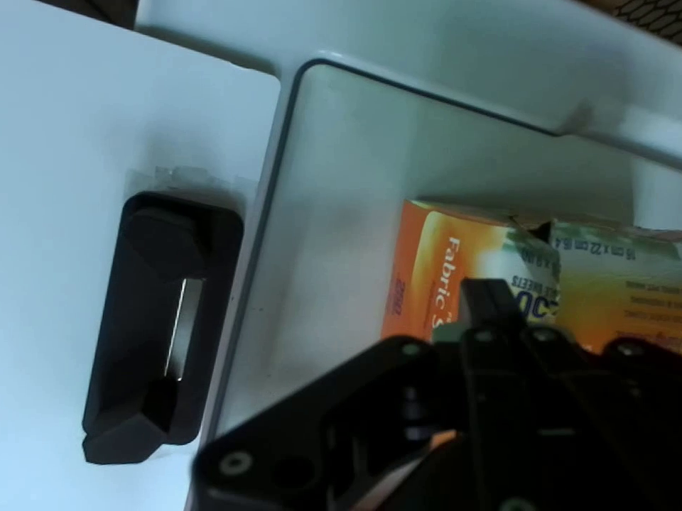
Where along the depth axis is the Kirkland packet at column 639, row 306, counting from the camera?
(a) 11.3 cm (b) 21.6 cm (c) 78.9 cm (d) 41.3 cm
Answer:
b
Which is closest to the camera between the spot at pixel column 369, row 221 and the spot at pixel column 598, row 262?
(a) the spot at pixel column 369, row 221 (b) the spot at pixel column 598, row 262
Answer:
b
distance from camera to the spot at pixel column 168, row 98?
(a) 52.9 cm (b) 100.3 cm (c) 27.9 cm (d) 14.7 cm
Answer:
c
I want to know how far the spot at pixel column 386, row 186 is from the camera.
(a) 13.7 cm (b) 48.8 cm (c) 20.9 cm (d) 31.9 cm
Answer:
d
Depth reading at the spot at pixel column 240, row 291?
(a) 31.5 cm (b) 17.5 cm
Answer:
a
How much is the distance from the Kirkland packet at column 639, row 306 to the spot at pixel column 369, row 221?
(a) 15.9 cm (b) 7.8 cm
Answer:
a
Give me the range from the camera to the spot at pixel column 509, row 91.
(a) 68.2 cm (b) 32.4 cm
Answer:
b
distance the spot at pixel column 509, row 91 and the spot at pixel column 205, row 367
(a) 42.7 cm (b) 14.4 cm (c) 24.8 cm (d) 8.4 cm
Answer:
c
